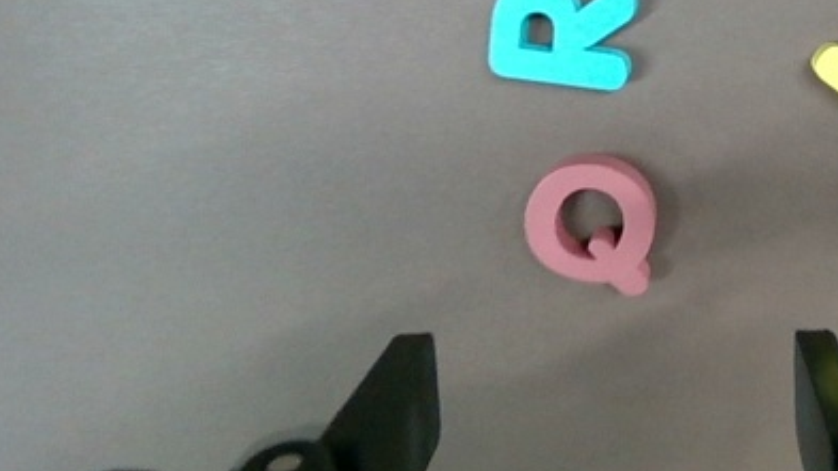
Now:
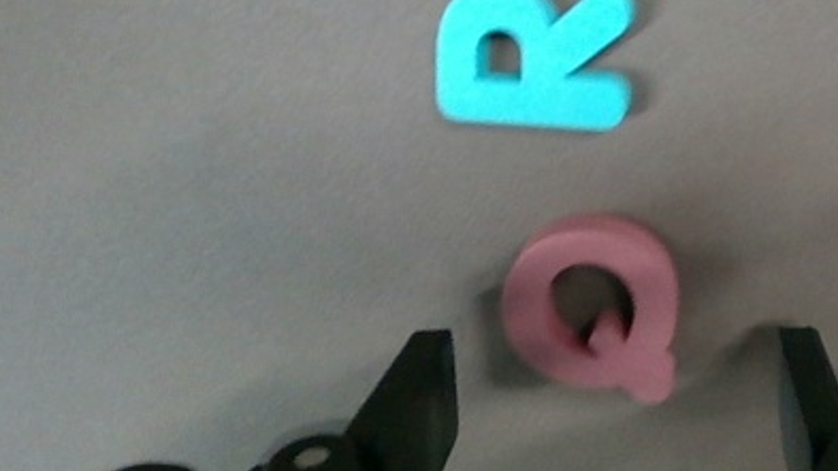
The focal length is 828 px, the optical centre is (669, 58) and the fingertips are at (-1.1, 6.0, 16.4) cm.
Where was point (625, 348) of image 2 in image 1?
[615, 254]
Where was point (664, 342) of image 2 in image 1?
[643, 251]
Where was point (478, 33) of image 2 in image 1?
[522, 14]
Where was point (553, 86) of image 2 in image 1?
[575, 56]
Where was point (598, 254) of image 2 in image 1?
[598, 182]
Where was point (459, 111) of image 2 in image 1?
[504, 70]
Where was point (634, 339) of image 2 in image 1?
[621, 248]
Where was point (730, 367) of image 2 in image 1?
[692, 273]
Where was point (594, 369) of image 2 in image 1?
[591, 268]
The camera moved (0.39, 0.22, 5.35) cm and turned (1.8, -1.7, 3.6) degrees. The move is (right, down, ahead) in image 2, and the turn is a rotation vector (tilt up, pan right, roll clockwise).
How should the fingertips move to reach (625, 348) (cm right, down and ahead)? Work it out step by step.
Same point in image 1: (615, 254)
Lens distortion: small
With the camera's turn undone = (615, 254) rotated by (-1.8, 1.7, -3.6) degrees = (653, 284)
Parallax in y = 284 - 348 = -64 px
Pixels from centre = 284 - 58 = 226 px
Depth = (focal length * move down - pixels from centre * move ahead) / parallax = (828 * 0.22 - 226 * 5.35) / (-64) = (182.16 - 1209.1) / (-64) = -1026.94 / (-64) = 16.0 cm
Right of the camera = (x - centre x) * depth / focal length = (625 - 669) * 16.0 / 828 = -0.9 cm
Down from the camera = (y - centre y) * depth / focal length = (348 - 58) * 16.0 / 828 = 5.6 cm
Offset = (right, down, depth) - fingertips = (-0.9, 5.6, 16.0) - (-1.1, 6.0, 16.4) = (0.2, -0.4, -0.4) cm
Would the fingertips close on that exact spot? yes
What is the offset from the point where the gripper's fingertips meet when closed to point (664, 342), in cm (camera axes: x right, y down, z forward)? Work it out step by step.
Same point in image 1: (643, 251)
Lens distortion: small
With the camera's turn undone = (643, 251) rotated by (-1.8, 1.7, -3.6) degrees = (681, 279)
Parallax in y = 279 - 342 = -63 px
Pixels from centre = 279 - 58 = 221 px
Depth = (focal length * move down - pixels from centre * move ahead) / parallax = (828 * 0.22 - 221 * 5.35) / (-63) = (182.16 - 1182.35) / (-63) = -1000.19 / (-63) = 15.9 cm
Right of the camera = (x - centre x) * depth / focal length = (664 - 669) * 15.9 / 828 = -0.1 cm
Down from the camera = (y - centre y) * depth / focal length = (342 - 58) * 15.9 / 828 = 5.5 cm
Offset = (right, down, depth) - fingertips = (-0.1, 5.5, 15.9) - (-1.1, 6.0, 16.4) = (1.0, -0.5, -0.5) cm
Would the fingertips close on that exact spot? yes
